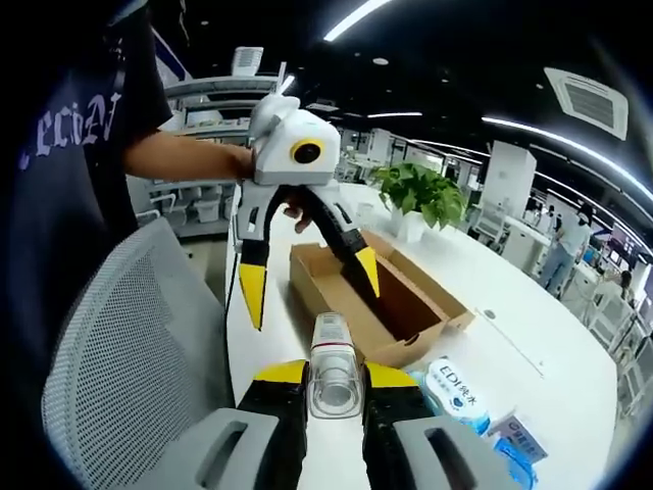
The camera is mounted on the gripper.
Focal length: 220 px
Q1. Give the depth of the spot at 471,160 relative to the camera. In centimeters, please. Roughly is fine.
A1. 452

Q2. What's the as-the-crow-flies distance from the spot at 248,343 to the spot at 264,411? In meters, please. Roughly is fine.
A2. 0.29

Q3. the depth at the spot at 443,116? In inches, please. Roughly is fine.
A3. 149

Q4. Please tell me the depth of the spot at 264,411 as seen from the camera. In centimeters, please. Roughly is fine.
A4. 6

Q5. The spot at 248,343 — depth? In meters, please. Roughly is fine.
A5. 0.31

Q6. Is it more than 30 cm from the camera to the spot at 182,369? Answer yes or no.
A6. no

